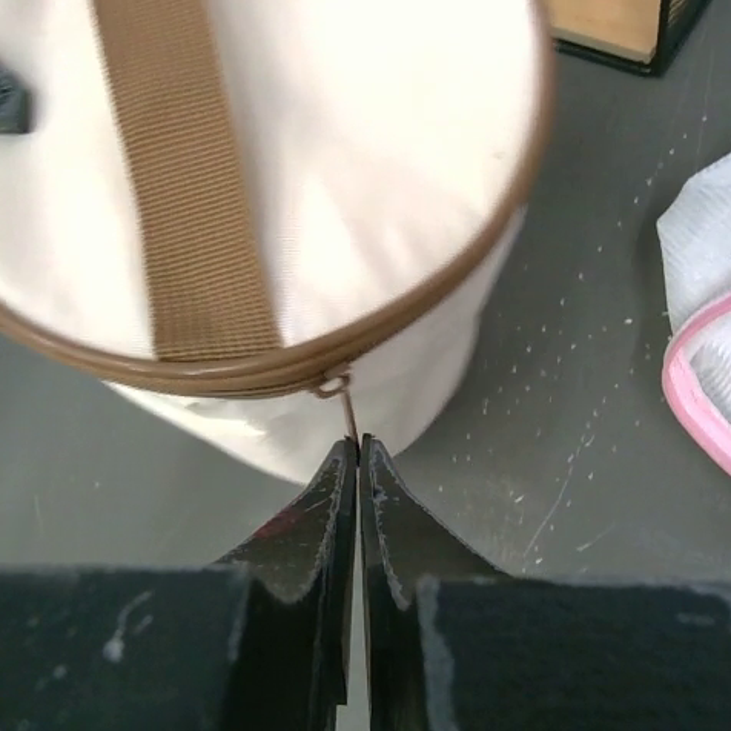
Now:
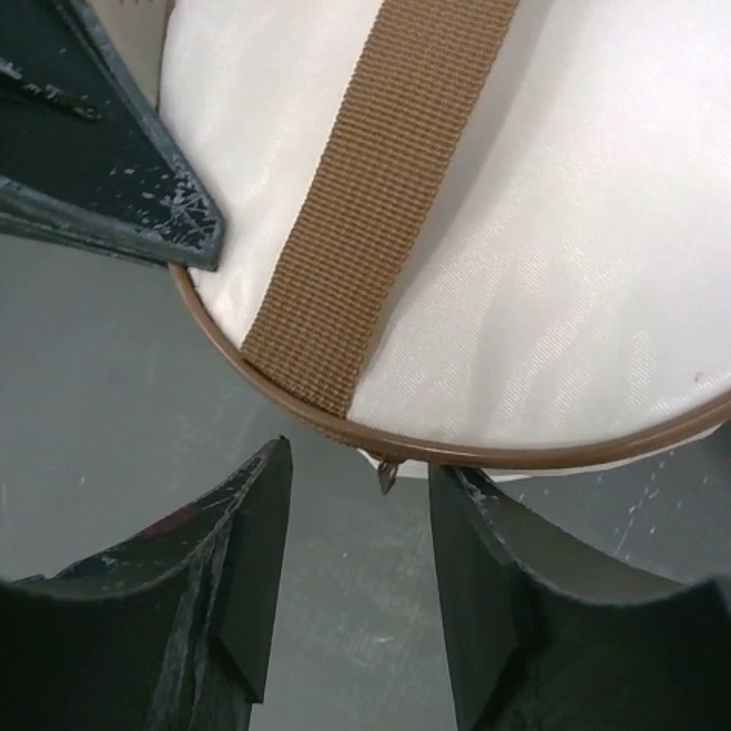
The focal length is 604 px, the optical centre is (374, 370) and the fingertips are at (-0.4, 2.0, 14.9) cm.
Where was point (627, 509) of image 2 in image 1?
[565, 459]
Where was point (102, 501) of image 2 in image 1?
[112, 503]
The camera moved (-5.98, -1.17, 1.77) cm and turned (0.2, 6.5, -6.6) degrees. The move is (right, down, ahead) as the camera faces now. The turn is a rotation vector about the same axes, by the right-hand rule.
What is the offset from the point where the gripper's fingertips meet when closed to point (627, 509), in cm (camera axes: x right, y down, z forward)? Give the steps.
Match in image 1: (565, 459)
Lens distortion: small
Corrected for the turn = (565, 459) rotated by (-0.2, -6.5, 6.6) degrees = (481, 476)
Shift in x = 481 − 627 = -146 px
Pixels from centre = 481 − 374 = 107 px
Depth = (focal length × move right − pixels from centre × move ahead) ÷ shift = (604 × (-5.98) − 107 × 1.77) ÷ (-146) = (-3611.92 − 189.39) ÷ (-146) = -3801.31 ÷ (-146) = 26.0 cm
Right of the camera = (x − centre x) × depth ÷ focal length = (627 − 374) × 26.0 ÷ 604 = 10.9 cm
Down from the camera = (y − centre y) × depth ÷ focal length = (509 − 370) × 26.0 ÷ 604 = 6.0 cm
Offset = (right, down, depth) − fingertips = (10.9, 6.0, 26.0) − (-0.4, 2.0, 14.9) = (11.3, 4.0, 11.1) cm
Is that point where the fingertips would close? no
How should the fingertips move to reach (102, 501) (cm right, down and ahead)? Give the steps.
Match in image 1: (112, 503)
Lens distortion: small
Corrected for the turn = (112, 503) rotated by (-0.2, -6.5, 6.6) degrees = (11, 476)
Shift in x = 11 − 102 = -91 px
Pixels from centre = 11 − 374 = -363 px
Depth = (focal length × move right − pixels from centre × move ahead) ÷ shift = (604 × (-5.98) − (-363) × 1.77) ÷ (-91) = (-3611.92 − (-642.51)) ÷ (-91) = -2969.41 ÷ (-91) = 32.6 cm
Right of the camera = (x − centre x) × depth ÷ focal length = (102 − 374) × 32.6 ÷ 604 = -14.7 cm
Down from the camera = (y − centre y) × depth ÷ focal length = (501 − 370) × 32.6 ÷ 604 = 7.1 cm
Offset = (right, down, depth) − fingertips = (-14.7, 7.1, 32.6) − (-0.4, 2.0, 14.9) = (-14.3, 5.1, 17.7) cm
Is that point where the fingertips would close? no
